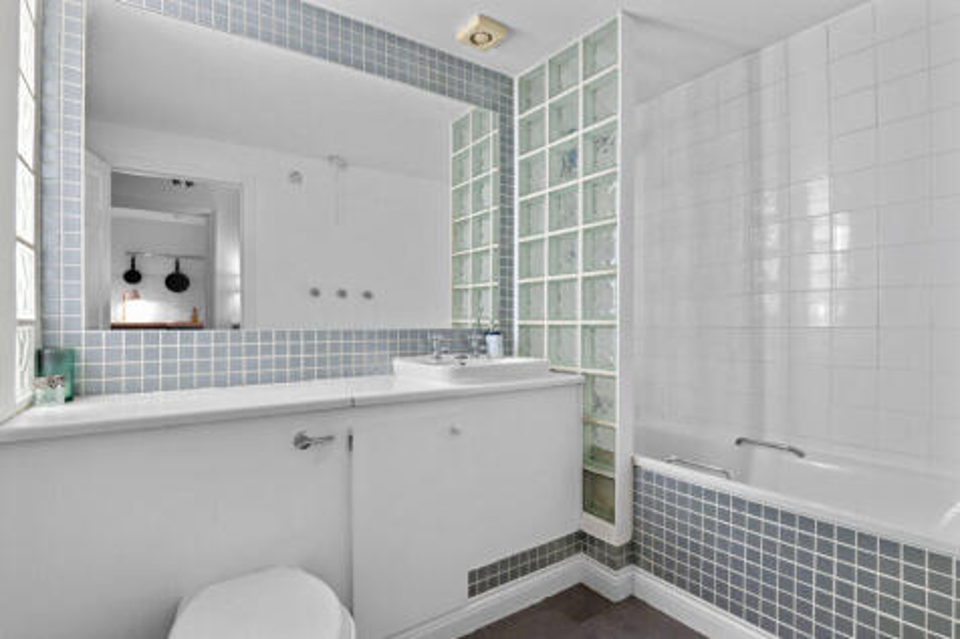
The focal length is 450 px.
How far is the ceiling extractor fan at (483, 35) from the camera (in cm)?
189.0
